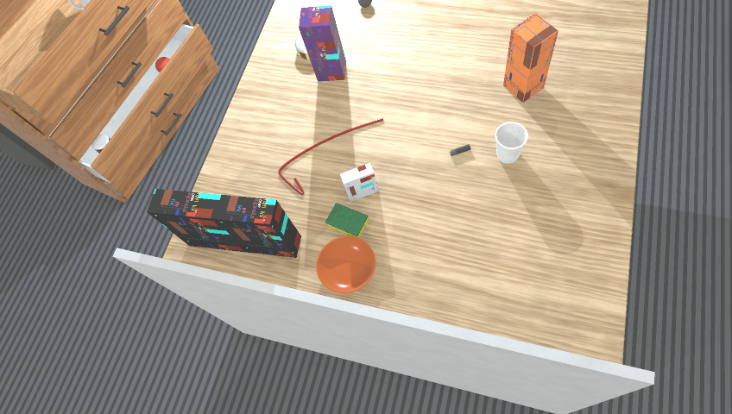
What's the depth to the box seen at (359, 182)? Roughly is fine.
Its depth is about 1.2 meters.

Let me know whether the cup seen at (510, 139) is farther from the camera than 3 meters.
nope

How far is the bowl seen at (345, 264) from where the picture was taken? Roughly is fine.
Approximately 1.2 meters.

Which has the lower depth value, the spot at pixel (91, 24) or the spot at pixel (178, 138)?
The spot at pixel (91, 24) sits closer.

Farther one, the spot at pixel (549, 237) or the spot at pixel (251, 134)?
It would be the spot at pixel (251, 134).

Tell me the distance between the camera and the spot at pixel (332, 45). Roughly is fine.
It's roughly 1.3 meters from the lens.

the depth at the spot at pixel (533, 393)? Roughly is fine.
Estimated at 1.3 meters.

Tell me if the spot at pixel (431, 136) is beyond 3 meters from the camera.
nope

